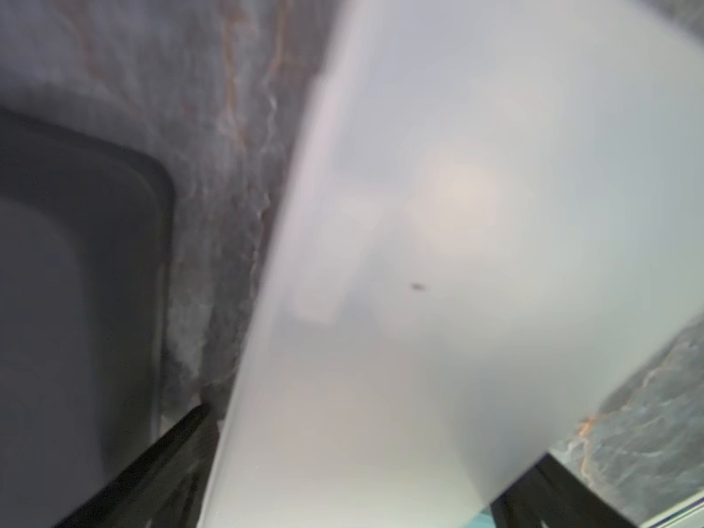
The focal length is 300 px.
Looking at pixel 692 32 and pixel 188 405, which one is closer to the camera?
pixel 692 32

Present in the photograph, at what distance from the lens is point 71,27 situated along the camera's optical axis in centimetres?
4.7

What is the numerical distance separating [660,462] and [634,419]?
0.116 feet

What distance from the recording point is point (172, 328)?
77 millimetres

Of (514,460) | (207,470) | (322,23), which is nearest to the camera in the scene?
(322,23)

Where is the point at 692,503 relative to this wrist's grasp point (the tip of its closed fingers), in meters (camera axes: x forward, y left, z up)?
(0.045, -0.156, -0.052)

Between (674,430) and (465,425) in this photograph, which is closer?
(465,425)

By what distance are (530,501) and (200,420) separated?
87mm

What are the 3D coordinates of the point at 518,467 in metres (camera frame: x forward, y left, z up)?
(0.072, -0.039, -0.044)

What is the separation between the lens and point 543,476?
0.066 m

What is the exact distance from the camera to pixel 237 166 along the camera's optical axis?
0.059 m

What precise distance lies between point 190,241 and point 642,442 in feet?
0.549

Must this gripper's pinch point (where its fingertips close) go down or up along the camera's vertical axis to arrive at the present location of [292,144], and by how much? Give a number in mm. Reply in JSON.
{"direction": "up", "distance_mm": 71}

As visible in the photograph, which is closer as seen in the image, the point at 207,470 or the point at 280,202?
the point at 280,202

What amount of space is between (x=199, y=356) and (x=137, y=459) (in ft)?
0.082

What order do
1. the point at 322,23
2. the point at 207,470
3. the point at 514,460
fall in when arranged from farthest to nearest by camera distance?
1. the point at 207,470
2. the point at 514,460
3. the point at 322,23

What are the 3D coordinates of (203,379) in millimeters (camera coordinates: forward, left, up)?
(86, 44, -32)

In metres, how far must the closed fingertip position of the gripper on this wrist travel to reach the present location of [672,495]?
0.155

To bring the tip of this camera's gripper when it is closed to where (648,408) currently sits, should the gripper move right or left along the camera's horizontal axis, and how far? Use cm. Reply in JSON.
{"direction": "right", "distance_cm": 10.4}

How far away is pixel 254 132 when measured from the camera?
5.7cm

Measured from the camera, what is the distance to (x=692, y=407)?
0.351 ft

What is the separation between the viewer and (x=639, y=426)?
110 millimetres

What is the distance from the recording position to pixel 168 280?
0.070 metres

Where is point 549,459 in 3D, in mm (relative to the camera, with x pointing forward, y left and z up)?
(70, -45, -42)

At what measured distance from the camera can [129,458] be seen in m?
0.072

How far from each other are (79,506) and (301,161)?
0.086 metres

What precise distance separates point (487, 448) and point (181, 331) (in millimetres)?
90
